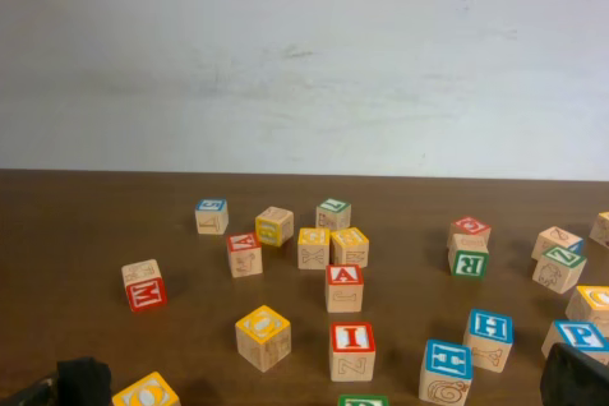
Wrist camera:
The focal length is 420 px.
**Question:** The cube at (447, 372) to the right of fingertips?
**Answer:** yes

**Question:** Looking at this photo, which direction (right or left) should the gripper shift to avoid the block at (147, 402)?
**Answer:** right

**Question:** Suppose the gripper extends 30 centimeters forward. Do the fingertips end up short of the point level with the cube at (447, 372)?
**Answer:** no

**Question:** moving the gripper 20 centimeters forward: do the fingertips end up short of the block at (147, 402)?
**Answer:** no

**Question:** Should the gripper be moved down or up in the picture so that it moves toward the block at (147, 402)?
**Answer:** down

